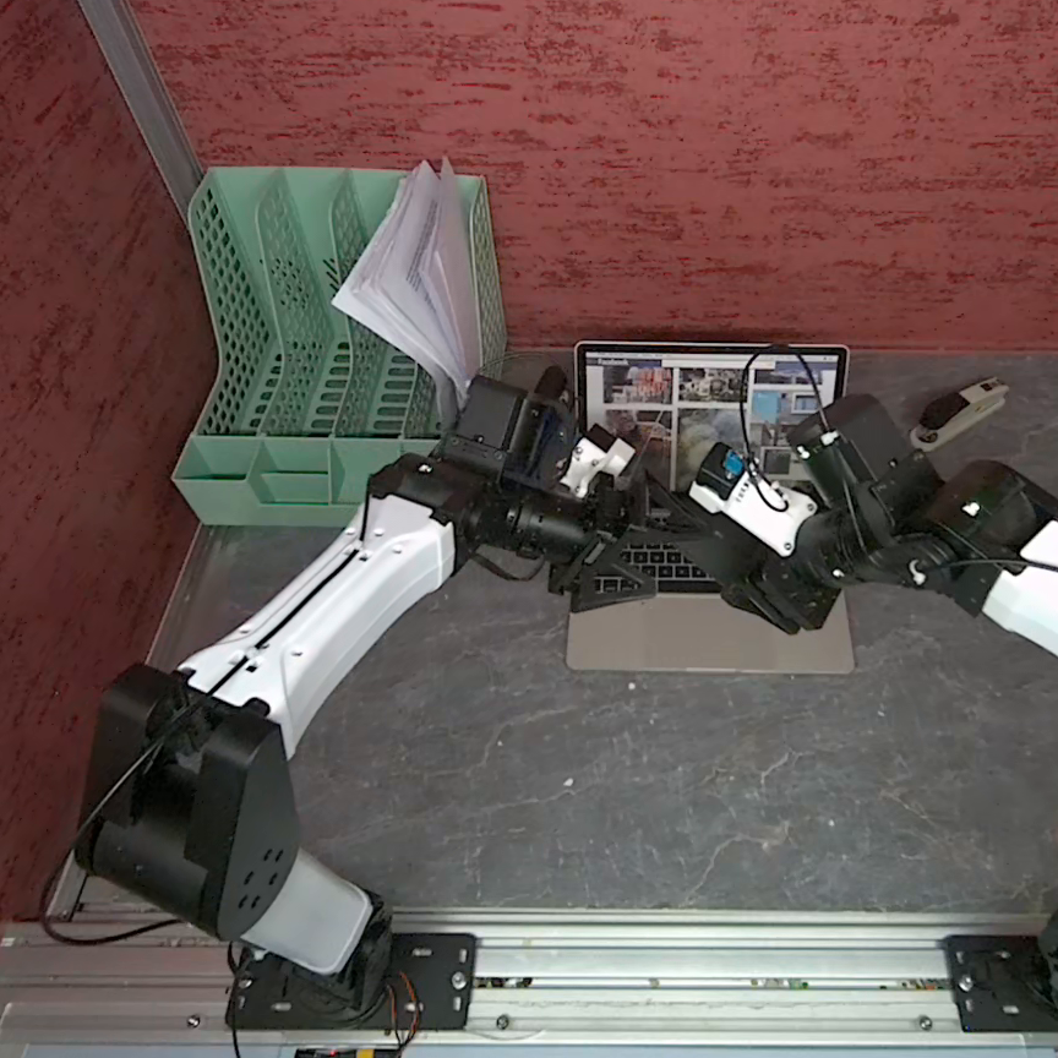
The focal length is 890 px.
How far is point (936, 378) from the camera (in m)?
1.192
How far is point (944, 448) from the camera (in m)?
1.133
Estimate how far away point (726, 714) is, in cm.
91.0
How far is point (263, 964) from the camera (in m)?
0.759
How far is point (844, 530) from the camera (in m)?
0.617
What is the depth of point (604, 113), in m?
0.985
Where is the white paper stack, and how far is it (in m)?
(419, 278), 0.893 m
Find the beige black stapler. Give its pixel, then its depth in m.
(943, 414), 1.110 m
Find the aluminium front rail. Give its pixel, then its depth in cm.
(775, 991), 76.8 cm
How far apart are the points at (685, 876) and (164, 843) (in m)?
0.500
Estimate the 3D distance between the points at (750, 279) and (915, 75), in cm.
32.8
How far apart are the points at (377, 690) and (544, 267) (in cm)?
56.2
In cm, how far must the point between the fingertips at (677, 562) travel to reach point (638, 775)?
24.9
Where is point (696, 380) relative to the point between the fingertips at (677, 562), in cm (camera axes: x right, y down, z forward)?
2.7, -17.2, 22.4
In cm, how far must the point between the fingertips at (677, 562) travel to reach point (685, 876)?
29.9
